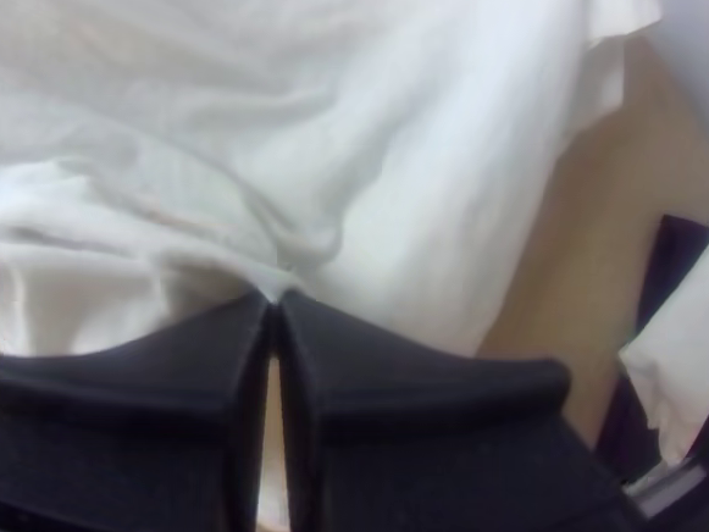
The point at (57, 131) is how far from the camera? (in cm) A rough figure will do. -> 18 cm
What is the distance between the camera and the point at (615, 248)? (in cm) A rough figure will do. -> 26 cm
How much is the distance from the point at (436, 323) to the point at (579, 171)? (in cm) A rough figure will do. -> 16 cm
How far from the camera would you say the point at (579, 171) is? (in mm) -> 248 mm
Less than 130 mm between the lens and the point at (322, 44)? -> Nope
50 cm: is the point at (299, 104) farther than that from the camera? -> Nope
